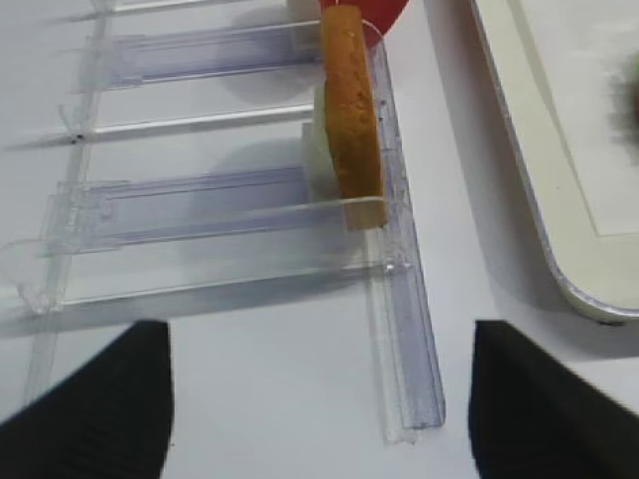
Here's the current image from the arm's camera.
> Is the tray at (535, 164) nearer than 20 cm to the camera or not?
Nope.
